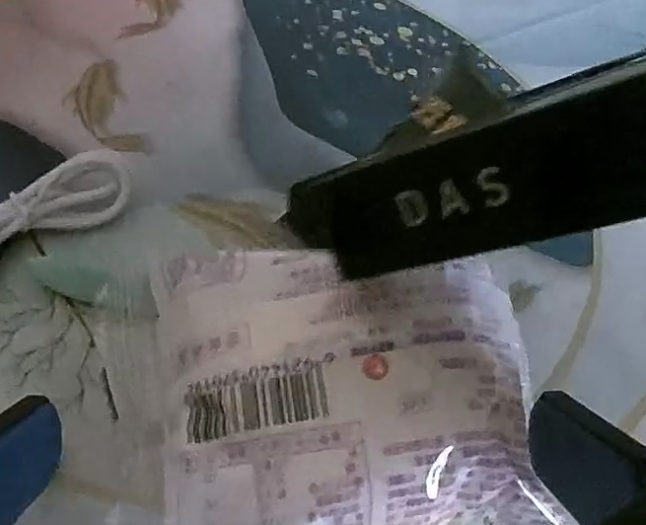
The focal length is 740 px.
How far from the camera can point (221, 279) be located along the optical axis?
0.440ft

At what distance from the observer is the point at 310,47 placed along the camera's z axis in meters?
0.269

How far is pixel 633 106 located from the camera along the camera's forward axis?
0.303 ft

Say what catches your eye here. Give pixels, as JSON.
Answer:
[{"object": "clear printed packet", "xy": [352, 409]}]

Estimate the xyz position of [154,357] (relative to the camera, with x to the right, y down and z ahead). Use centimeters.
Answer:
(-4.0, 2.3, 17.2)

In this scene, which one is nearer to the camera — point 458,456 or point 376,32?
point 458,456

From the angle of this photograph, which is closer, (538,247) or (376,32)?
(538,247)

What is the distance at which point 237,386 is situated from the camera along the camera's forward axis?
0.410 ft

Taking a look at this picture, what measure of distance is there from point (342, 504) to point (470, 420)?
0.090 ft

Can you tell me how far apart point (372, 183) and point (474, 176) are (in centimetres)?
2.0

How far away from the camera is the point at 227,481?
0.400ft

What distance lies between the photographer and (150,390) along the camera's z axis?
0.167 meters

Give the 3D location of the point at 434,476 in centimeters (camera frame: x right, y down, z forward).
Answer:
(2.0, 3.8, 12.5)

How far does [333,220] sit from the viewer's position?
5.12 inches

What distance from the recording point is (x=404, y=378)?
0.425ft

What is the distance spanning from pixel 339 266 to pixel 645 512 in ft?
0.237

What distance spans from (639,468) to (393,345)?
0.050 m

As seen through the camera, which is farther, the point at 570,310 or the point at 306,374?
the point at 570,310
